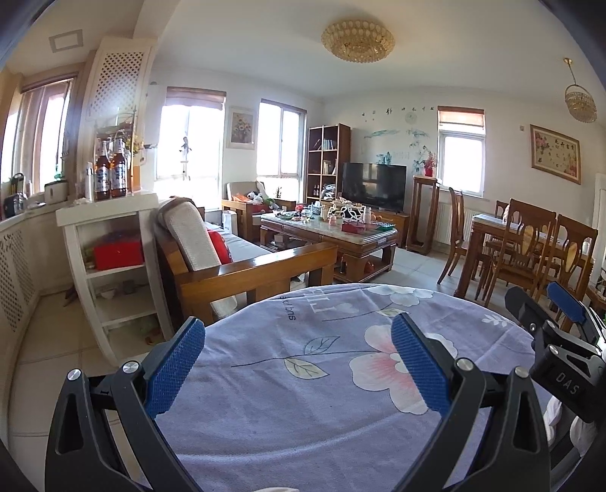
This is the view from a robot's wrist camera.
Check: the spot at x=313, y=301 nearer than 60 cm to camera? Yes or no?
yes

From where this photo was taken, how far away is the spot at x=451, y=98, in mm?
I'd estimate 2397 mm.

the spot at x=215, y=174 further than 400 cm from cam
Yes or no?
no

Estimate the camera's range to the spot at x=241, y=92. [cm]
The camera is 296.1 cm from the spot at x=241, y=92.

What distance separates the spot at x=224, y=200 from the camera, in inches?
I'd estimate 126.5 in.

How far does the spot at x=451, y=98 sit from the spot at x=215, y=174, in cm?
Estimated: 381.0 cm.

